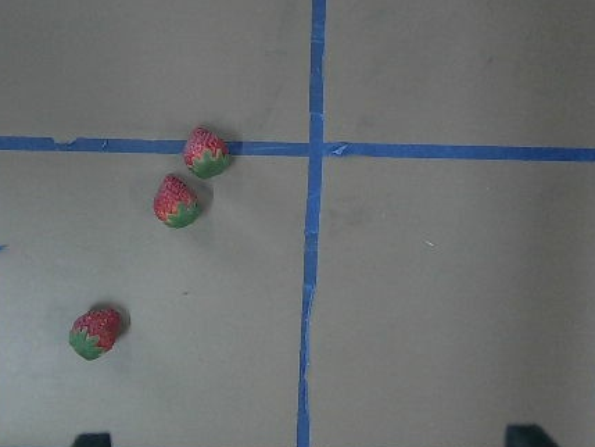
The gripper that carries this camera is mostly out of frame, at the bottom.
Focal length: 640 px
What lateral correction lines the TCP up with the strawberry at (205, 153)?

left: 0.049m

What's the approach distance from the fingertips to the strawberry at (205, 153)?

0.284m

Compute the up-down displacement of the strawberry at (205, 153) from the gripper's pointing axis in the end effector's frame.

up: 0.068m

